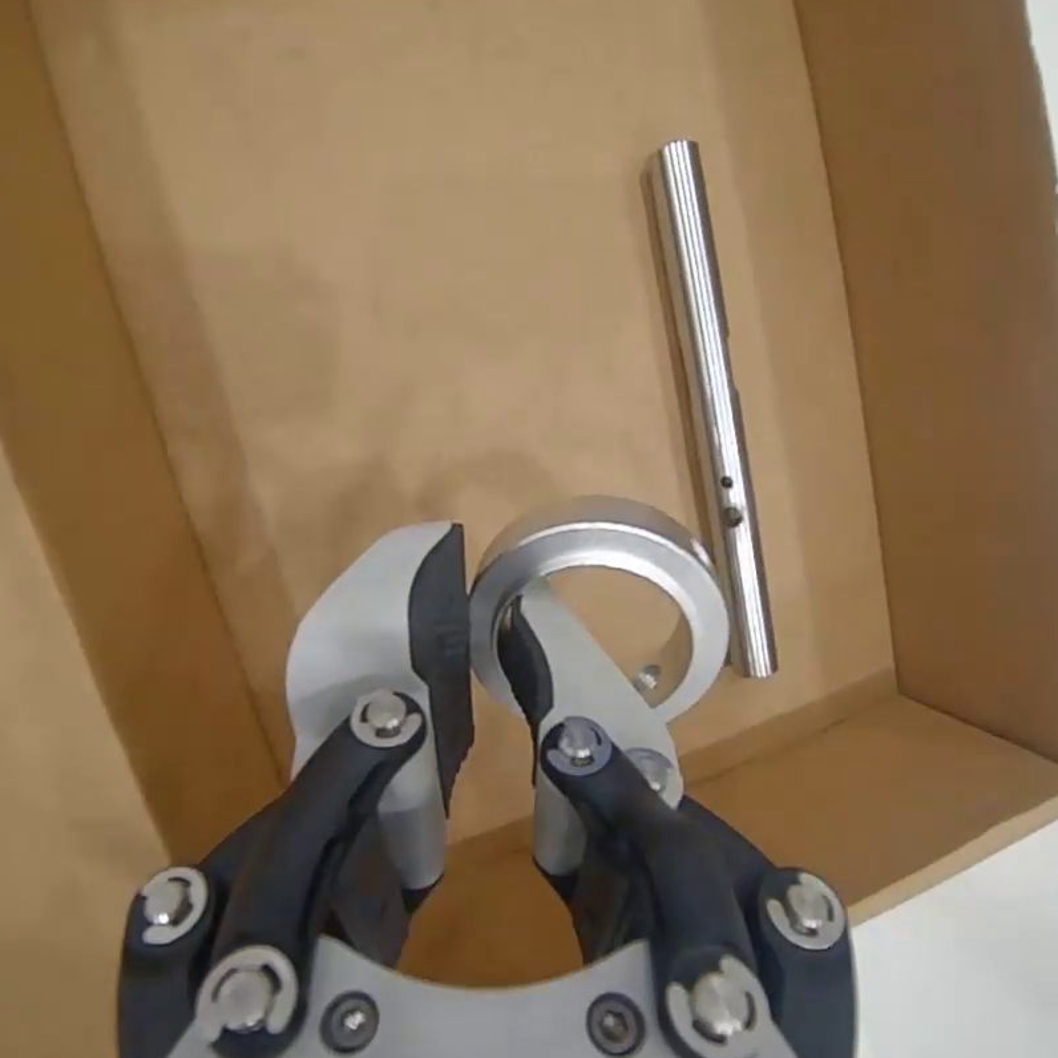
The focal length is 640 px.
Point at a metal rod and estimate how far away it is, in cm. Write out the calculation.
Position in the image: (681, 194)
Opposite edges: (670, 143), (755, 677)
Apparent size = √((755 - 670)² + (677 - 143)²) = 541 px
Physical size ≈ 16.3 cm
Distance from the camera = focal length × physical size / apparent size = 640 × 16.3 / 541 = 19.3 cm
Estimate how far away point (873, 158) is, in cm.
18.1
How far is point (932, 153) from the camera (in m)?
0.165
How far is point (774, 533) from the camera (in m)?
0.209
